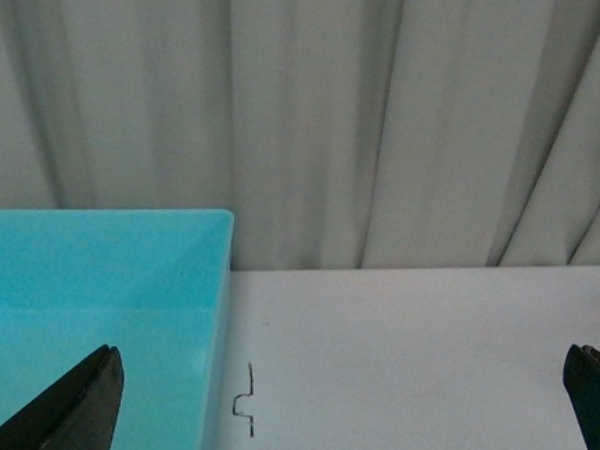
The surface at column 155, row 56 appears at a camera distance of 42.2 cm.
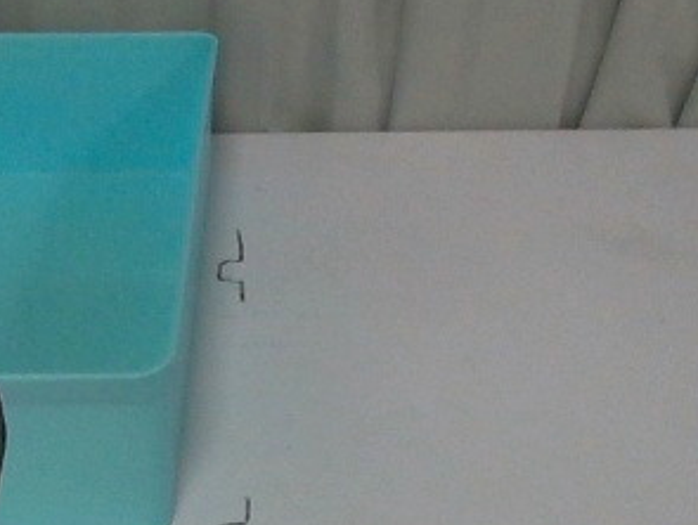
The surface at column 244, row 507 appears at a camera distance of 40.8 cm.
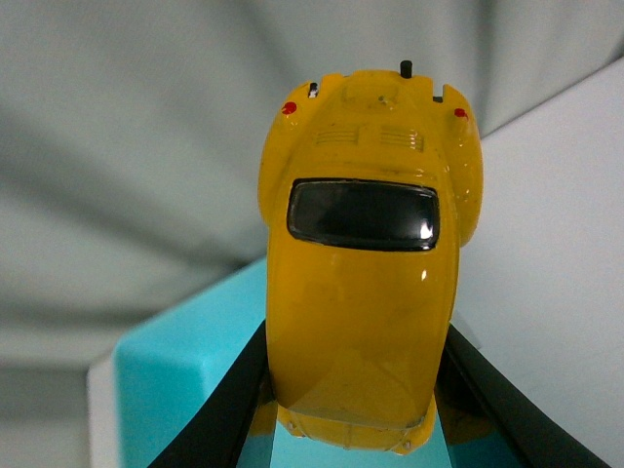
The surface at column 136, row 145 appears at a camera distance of 21.1 cm.
